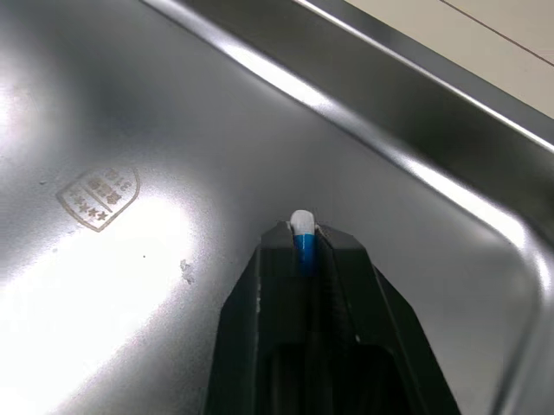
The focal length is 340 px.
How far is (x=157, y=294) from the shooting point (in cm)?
9.7

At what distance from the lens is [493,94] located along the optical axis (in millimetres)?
109

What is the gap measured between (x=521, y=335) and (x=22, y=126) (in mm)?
176

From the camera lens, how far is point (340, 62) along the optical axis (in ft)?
0.41

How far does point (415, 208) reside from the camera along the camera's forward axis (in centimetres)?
11.7

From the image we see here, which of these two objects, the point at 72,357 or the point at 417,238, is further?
the point at 417,238

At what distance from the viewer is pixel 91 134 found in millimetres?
117

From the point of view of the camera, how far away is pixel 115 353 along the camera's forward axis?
90mm

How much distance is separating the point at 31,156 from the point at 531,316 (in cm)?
16.8

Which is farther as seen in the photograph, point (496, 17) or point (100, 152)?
point (496, 17)

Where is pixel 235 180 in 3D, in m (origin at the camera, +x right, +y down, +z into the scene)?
(-0.014, -0.010, 0.114)

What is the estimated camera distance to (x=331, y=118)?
0.13 m

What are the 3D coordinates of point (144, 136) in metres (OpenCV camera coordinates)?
(-0.047, -0.026, 0.119)

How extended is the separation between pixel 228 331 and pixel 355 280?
2.7 cm

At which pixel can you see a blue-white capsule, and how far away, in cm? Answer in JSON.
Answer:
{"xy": [301, 233], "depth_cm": 10.1}

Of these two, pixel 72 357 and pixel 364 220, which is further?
pixel 364 220

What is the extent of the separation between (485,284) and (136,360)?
0.351 feet

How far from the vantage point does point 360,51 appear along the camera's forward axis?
11.9 cm
